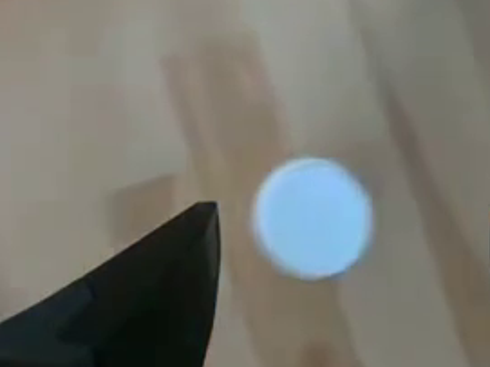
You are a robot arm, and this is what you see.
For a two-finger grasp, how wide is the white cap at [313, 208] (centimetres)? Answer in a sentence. The physical width of the white cap at [313, 208] comes out to 3.9 centimetres.
